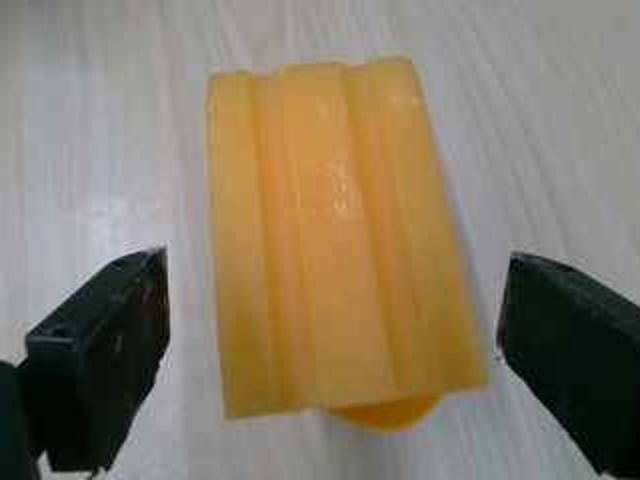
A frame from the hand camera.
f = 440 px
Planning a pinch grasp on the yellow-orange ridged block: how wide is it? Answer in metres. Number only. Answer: 0.070
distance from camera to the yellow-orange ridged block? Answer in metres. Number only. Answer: 0.119
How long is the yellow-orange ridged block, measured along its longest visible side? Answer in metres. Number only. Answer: 0.115
